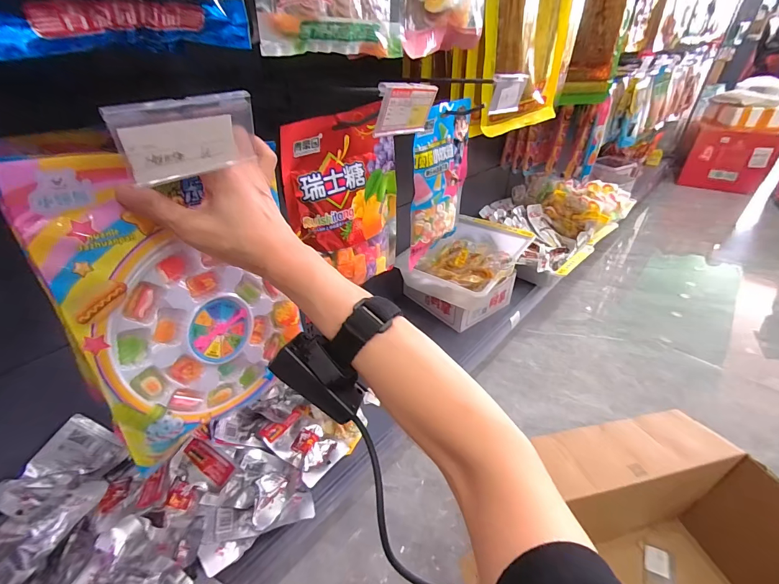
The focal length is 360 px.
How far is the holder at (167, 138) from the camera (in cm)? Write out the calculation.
Endpoints: (114, 143), (254, 126)
True size ≈ 8.5 cm
Apparent size = √((254 − 114)² + (143 − 126)²) = 141 px
Distance from the camera = focal length × true size ÷ apparent size = 360 × 8.5 ÷ 141 = 21.7 cm
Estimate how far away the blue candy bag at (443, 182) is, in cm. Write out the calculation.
Endpoints: (468, 99), (412, 266)
True size ≈ 28.9 cm
Apparent size = √((468 − 412)² + (266 − 99)²) = 176 px
Distance from the camera = focal length × true size ÷ apparent size = 360 × 28.9 ÷ 176 = 59.1 cm
